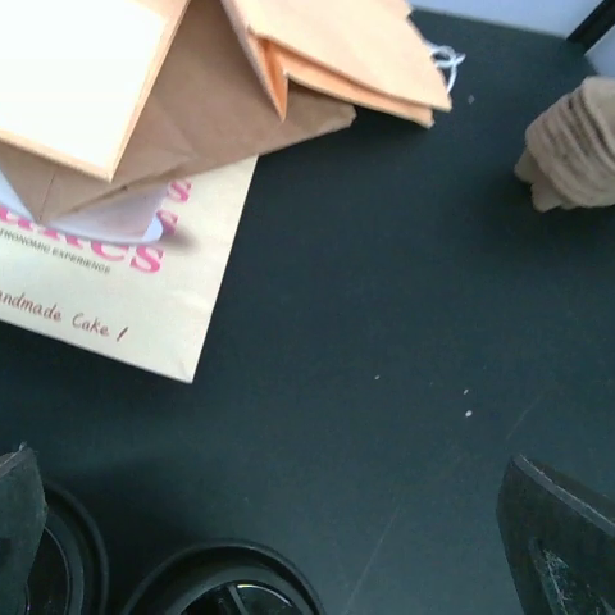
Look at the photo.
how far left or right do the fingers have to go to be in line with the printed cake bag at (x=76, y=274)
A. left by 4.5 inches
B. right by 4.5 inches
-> A.
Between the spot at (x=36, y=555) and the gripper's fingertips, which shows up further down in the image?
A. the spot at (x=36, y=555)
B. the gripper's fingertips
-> A.
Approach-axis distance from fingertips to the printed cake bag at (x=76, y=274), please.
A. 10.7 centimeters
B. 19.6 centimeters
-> B.
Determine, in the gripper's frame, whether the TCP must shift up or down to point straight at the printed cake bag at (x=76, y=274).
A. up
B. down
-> B.
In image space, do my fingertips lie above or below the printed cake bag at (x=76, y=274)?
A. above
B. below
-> B.
